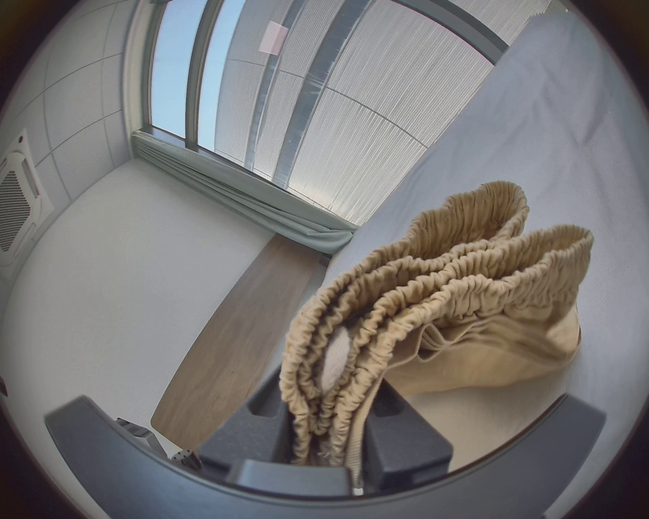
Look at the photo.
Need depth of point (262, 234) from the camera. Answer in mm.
1274 mm
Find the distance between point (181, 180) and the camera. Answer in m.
1.23 m
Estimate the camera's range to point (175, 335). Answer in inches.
28 in
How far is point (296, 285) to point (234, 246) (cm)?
51 cm
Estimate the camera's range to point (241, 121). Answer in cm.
91 cm
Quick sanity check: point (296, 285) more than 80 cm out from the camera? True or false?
true
